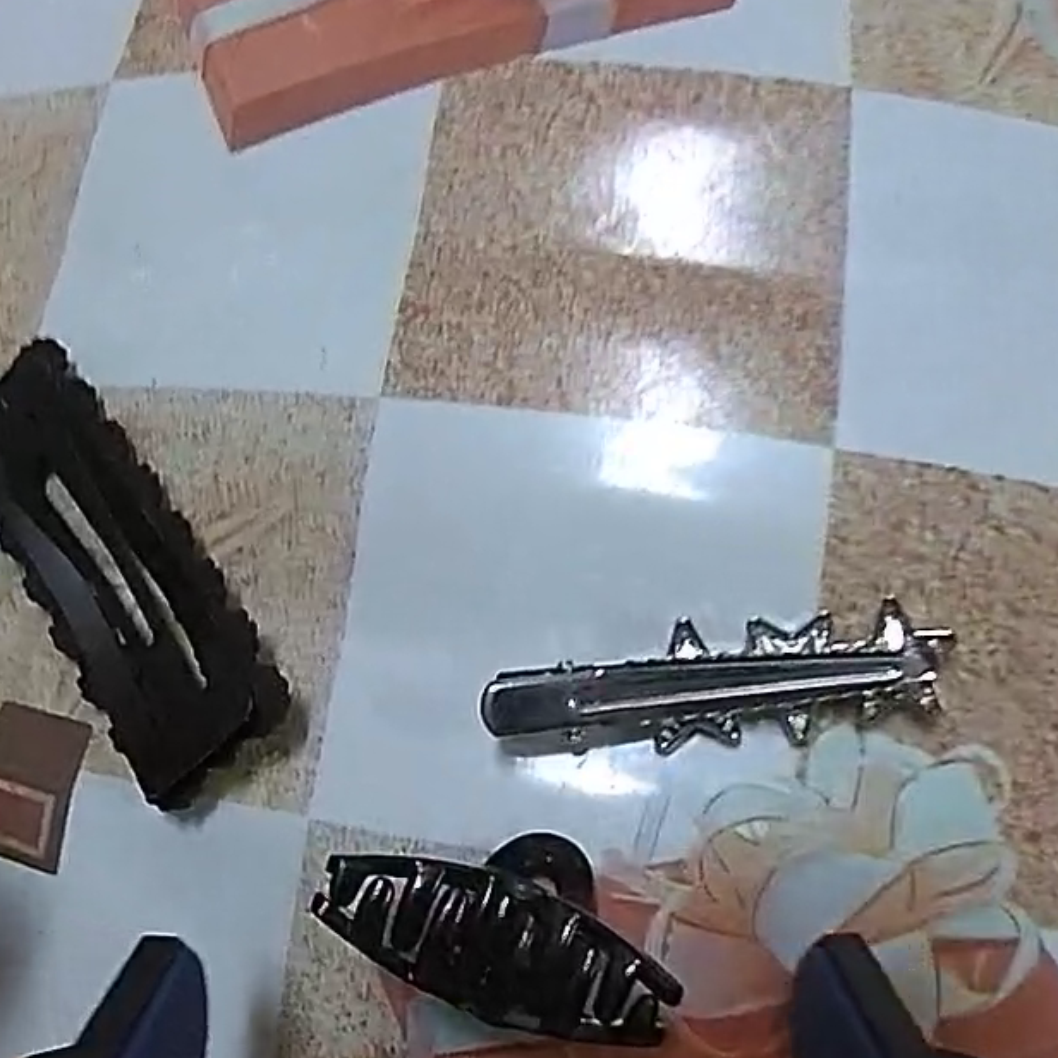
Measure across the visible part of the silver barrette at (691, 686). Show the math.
Physical size ≈ 6.5 cm
Endpoints: (477, 709), (943, 659)
Apparent size = √((943 − 477)² + (709 − 659)²) = 469 px
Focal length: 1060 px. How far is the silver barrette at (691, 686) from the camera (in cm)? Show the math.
Distance from the camera = focal length × physical size / apparent size = 1060 × 6.5 / 469 = 14.7 cm
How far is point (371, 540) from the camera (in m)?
0.153
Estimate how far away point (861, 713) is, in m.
0.139
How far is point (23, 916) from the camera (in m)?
0.158
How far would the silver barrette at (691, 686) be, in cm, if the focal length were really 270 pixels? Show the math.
Distance from the camera = focal length × physical size / apparent size = 270 × 6.5 / 469 = 3.7 cm
